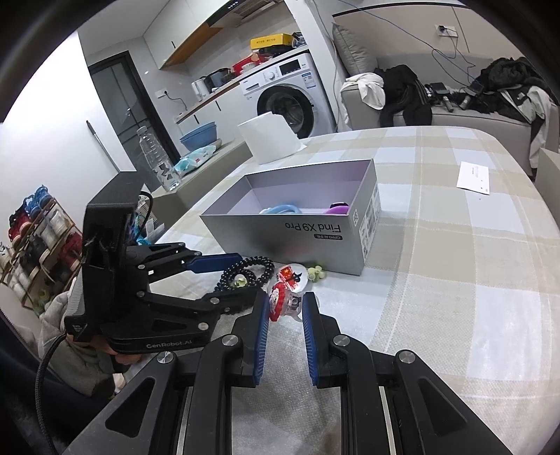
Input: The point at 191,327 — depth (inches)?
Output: 5.0 inches
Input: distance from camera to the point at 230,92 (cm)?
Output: 144.6 centimeters
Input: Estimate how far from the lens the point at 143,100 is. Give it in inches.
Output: 60.1 inches
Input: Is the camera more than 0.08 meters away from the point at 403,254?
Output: yes
